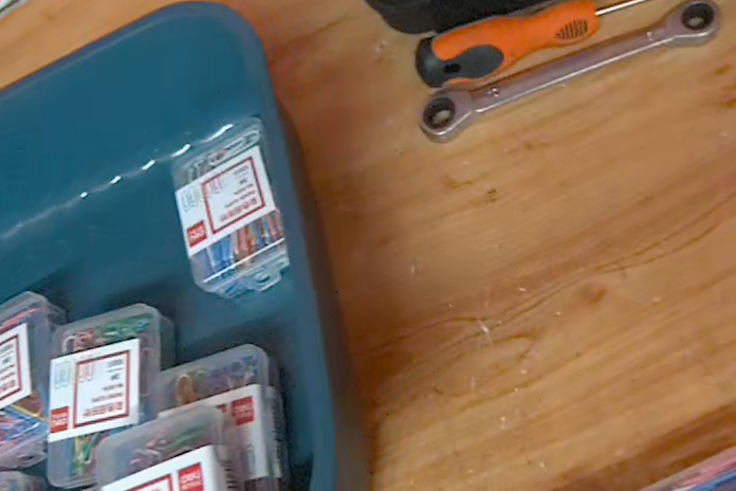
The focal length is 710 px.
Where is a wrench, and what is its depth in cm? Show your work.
Pixel: (688, 24)
Edge pixels: (420, 124), (721, 10)
Size in pixels = √((721 - 420)² + (124 - 10)²) = 322 px
Physical size ≈ 14.1 cm
Depth = focal length · physical size / size in pixels = 710 · 14.1 / 322 = 31.1 cm
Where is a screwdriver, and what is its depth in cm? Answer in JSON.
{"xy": [483, 47], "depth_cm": 32.2}
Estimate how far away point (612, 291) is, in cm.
28.8
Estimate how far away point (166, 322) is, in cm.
33.6
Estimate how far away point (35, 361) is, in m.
0.34
